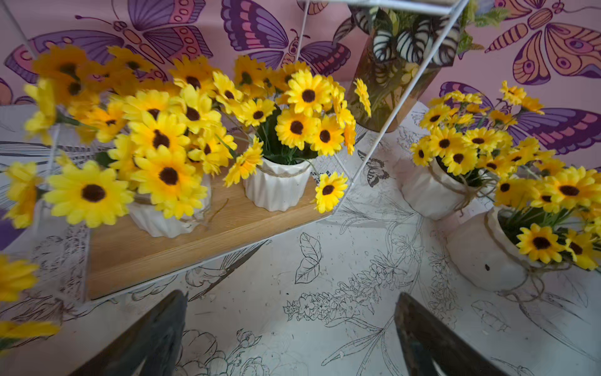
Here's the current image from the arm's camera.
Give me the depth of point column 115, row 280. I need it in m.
About 0.210 m from the camera.
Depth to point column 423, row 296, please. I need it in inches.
About 10.9 in.
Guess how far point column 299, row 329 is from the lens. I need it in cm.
Around 22.7 cm.
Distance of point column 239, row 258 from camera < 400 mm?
yes
